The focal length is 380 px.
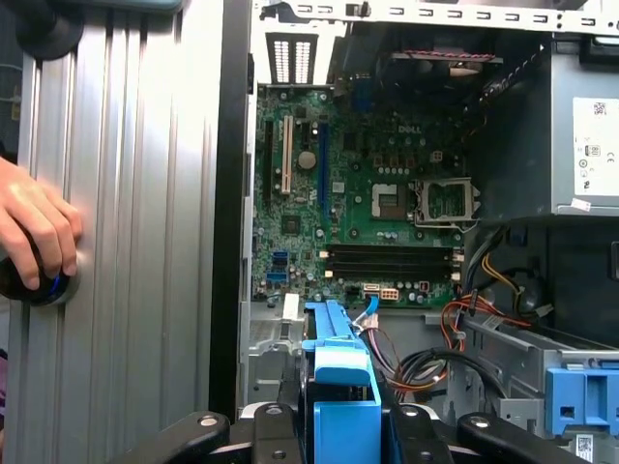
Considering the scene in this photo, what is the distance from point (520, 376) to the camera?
0.313 meters

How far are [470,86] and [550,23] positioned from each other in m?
0.079

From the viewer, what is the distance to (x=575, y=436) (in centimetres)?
28.4

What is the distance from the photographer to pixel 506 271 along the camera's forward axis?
443 millimetres

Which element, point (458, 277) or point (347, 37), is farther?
point (458, 277)

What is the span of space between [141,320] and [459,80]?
41.6 cm

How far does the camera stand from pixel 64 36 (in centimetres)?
43.5

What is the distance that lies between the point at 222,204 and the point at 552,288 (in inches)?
15.27

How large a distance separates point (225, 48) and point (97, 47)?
0.872 ft

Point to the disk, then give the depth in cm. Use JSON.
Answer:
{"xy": [338, 378], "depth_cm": 12.4}

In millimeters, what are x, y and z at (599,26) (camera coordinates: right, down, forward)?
(220, -160, 288)

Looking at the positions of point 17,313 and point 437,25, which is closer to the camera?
point 437,25

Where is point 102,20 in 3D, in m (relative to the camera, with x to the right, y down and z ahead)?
(-0.243, -0.254, 0.444)

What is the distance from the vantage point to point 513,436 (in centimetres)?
9.9

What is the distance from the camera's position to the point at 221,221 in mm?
270

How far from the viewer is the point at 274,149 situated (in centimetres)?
42.8

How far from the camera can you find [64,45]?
43.7cm

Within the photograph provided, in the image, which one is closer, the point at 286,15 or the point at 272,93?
the point at 286,15
